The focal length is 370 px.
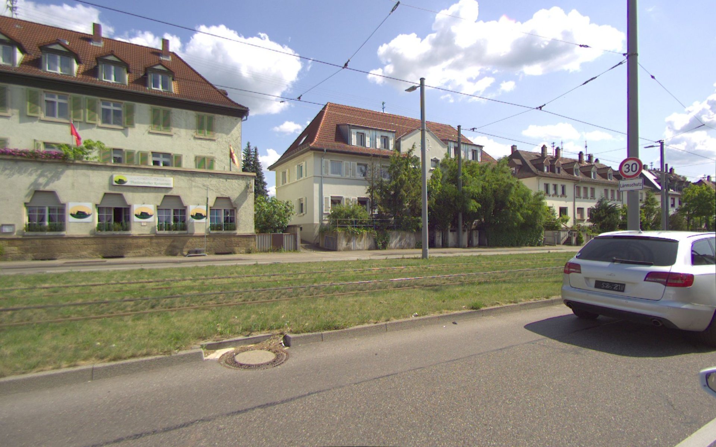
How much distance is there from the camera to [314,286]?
880cm

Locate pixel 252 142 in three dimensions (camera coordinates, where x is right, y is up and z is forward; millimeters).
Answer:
(-20480, 15195, 69674)

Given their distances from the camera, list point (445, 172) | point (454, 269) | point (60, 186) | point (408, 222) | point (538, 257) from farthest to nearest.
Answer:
point (445, 172)
point (408, 222)
point (60, 186)
point (538, 257)
point (454, 269)

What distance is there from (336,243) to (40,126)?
1971 centimetres

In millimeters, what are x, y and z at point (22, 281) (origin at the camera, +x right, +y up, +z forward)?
(-8495, -1338, 9230)

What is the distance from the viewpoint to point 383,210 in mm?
30432

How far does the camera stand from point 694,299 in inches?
174

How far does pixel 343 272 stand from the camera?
11.2 meters

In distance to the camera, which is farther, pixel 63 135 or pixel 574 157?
pixel 574 157

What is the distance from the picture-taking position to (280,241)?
25.5m

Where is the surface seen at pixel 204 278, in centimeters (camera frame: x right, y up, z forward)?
(-423, -137, 996)

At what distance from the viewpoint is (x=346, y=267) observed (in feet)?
42.2

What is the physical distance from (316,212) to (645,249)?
91.9 feet

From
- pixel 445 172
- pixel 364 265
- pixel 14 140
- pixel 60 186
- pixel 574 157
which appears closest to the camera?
pixel 364 265

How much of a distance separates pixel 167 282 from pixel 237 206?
15.0 meters

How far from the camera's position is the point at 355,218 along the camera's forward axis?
94.6 feet

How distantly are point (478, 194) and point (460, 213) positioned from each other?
2.43 metres

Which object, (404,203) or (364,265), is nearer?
(364,265)

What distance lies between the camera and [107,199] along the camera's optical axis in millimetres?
20471

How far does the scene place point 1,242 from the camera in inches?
709

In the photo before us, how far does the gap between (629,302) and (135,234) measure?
23.0m

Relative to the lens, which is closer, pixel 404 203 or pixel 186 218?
pixel 186 218

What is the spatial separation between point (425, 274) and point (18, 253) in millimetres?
20459
